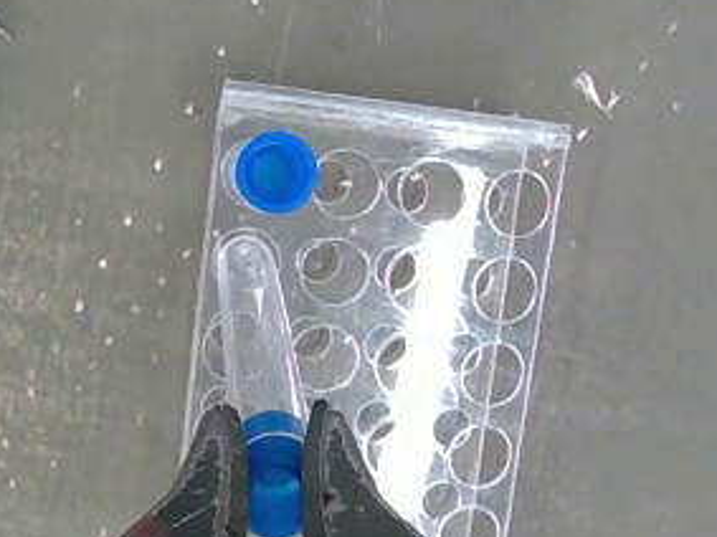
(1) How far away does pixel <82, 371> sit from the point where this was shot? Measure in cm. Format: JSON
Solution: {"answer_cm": 24.0}
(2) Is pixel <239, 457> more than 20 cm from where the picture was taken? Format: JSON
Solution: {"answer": false}
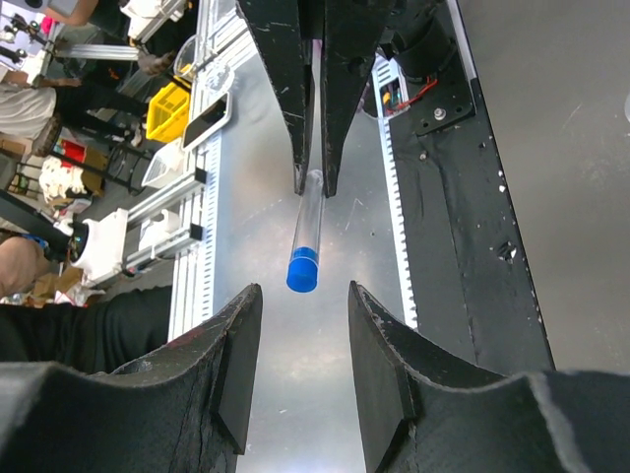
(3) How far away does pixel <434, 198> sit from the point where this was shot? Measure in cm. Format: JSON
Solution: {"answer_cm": 42.9}
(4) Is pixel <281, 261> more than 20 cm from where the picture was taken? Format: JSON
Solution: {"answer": true}
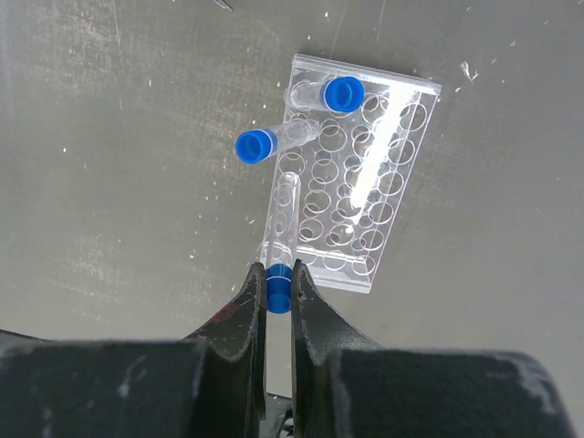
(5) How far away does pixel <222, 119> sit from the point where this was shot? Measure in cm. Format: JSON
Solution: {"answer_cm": 22.3}
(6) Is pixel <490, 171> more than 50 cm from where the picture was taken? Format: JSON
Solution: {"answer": false}
